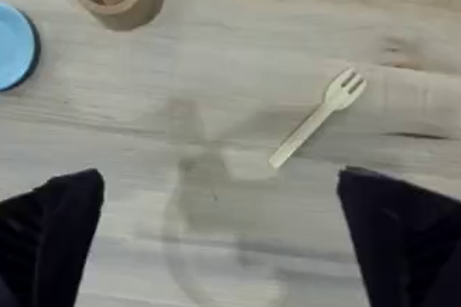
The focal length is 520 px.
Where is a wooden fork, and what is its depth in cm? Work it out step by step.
Location: (347, 85)
Edge pixels: (271, 163), (359, 75)
Span in pixels = sqrt((359 - 271)**2 + (163 - 75)**2) = 124 px
Physical span ~ 11.0 cm
Depth = focal length * physical span / span in pixels = 520 * 11.0 / 124 = 46.1 cm
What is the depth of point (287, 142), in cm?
46.1
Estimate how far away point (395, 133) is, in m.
0.46
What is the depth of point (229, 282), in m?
0.46
